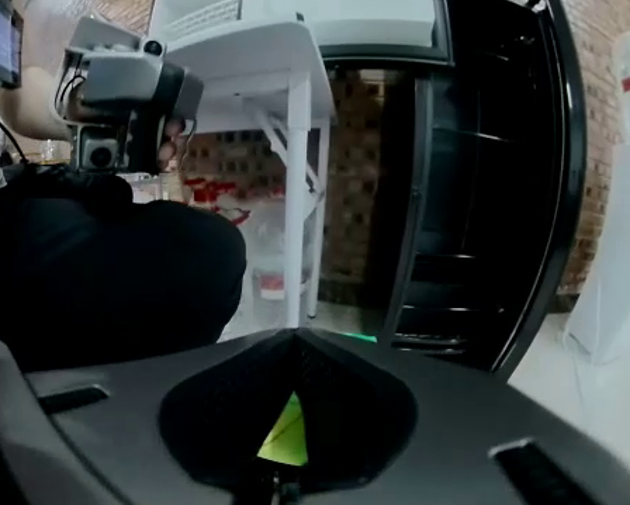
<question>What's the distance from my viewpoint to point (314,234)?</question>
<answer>79.8 centimetres</answer>
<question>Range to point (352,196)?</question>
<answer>84.3 centimetres</answer>
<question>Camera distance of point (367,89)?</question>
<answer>67.8 centimetres</answer>
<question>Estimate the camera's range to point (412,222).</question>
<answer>43.6 centimetres</answer>
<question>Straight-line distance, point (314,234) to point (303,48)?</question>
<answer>62.4 centimetres</answer>
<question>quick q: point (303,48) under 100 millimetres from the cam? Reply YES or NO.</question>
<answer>NO</answer>
